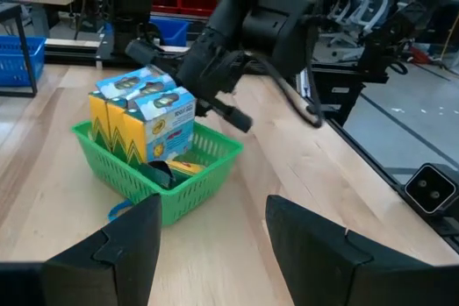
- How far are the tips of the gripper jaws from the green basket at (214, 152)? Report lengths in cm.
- 20 centimeters
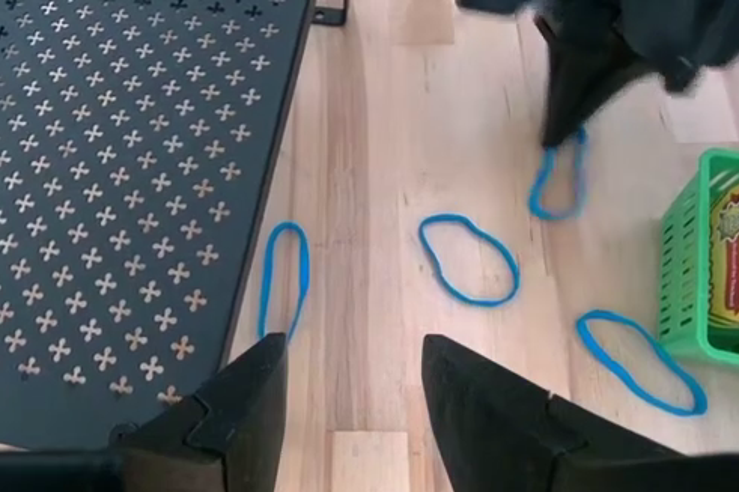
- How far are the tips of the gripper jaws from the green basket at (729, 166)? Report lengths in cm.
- 26 centimeters
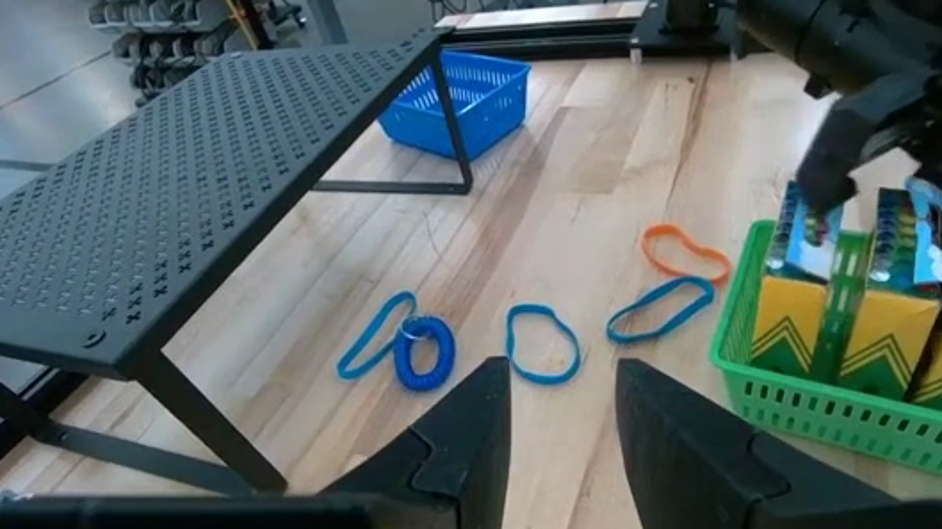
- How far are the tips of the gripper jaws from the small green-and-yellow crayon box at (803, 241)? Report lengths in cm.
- 19 centimeters
